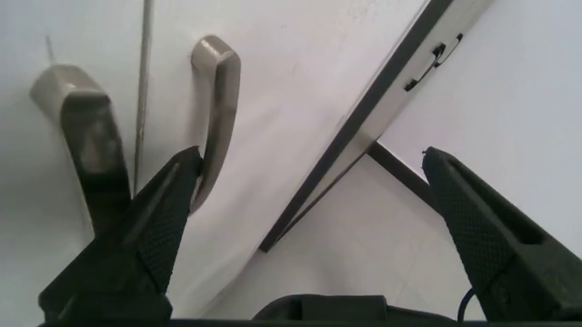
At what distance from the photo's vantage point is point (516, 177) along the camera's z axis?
41.46 inches

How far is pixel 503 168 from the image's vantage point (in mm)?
1065

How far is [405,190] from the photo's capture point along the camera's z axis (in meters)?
1.238

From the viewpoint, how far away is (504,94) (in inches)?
37.83

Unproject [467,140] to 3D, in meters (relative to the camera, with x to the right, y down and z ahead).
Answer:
(0.668, -0.101, 1.088)

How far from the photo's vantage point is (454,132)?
109.8cm

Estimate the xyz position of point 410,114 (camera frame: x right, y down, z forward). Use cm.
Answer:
(47.6, -20.4, 114.4)

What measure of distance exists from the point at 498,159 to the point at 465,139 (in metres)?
0.133

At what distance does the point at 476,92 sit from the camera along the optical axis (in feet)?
3.263

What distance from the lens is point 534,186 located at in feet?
3.394

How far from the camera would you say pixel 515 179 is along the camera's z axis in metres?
1.060

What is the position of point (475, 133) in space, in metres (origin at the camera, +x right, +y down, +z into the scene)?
(0.680, -0.122, 1.062)

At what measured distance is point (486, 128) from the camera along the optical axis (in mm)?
1035
